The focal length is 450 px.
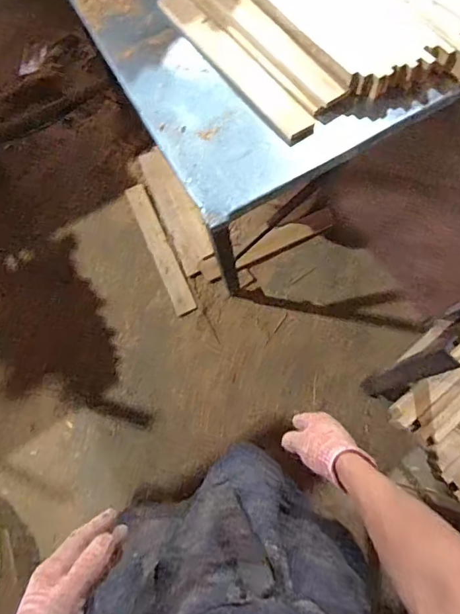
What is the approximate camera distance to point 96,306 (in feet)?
4.983

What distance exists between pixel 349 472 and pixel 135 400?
96.0 centimetres

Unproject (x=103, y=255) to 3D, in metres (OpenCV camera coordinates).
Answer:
(-0.428, -0.184, 1.542)

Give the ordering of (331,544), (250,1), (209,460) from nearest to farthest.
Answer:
(331,544) → (250,1) → (209,460)

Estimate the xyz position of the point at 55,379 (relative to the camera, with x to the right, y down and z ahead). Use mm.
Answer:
(-536, 206, 1482)

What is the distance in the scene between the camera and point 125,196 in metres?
1.556

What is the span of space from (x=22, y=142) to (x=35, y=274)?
1.661 feet

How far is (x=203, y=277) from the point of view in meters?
1.497

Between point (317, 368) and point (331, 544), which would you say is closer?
point (331, 544)

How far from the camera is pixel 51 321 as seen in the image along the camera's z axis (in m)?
1.512

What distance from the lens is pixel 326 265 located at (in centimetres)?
151.2

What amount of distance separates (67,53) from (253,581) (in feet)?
6.280

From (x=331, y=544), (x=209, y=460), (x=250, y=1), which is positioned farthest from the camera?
(x=209, y=460)

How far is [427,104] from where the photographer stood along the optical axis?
36.21 inches

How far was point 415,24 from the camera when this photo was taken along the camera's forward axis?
3.076 feet

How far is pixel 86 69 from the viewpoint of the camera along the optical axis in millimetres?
1702

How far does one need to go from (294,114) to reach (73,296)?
3.158ft

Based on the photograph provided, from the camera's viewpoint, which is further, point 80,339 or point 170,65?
point 80,339

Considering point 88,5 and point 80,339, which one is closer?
point 88,5

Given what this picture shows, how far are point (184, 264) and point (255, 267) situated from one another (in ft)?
0.778

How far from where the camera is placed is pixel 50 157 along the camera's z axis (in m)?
1.617

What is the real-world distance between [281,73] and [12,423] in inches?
49.55

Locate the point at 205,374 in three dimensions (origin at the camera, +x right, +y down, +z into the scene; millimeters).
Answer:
(-72, 195, 1464)
